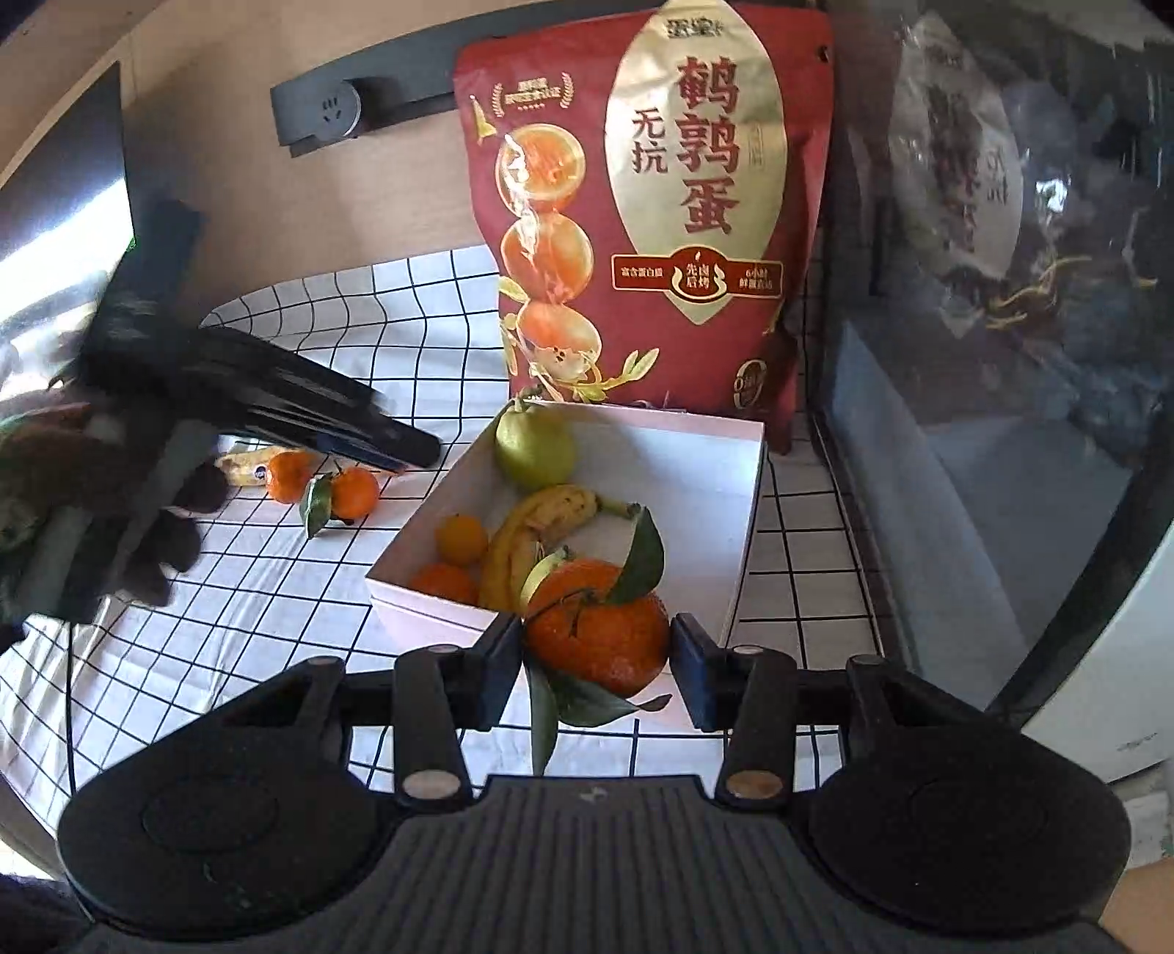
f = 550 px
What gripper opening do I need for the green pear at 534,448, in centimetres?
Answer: 5.7
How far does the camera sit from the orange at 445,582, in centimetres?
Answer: 32.0
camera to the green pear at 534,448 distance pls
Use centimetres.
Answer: 37.6
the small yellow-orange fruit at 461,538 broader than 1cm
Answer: Yes
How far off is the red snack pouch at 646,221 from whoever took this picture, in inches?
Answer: 13.0
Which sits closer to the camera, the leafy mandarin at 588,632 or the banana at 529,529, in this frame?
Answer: leafy mandarin
